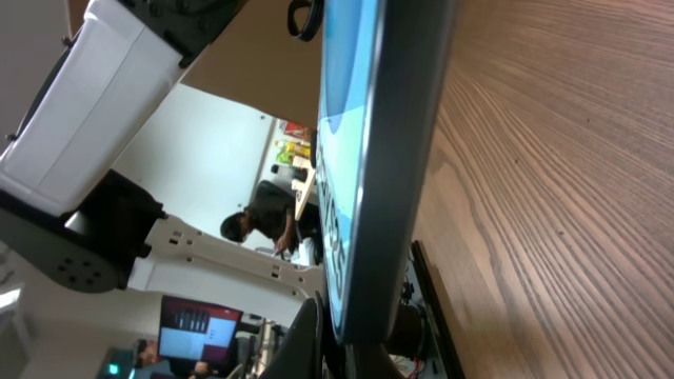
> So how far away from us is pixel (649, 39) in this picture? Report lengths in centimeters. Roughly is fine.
Around 28 cm
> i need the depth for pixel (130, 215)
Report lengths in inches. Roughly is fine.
Around 12 in
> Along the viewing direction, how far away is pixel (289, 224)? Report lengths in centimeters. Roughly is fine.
Around 274 cm
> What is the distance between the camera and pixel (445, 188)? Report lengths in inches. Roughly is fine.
Around 20 in
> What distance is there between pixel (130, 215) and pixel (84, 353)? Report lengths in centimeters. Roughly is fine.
Around 402 cm
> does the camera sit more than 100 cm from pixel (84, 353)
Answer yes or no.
Yes
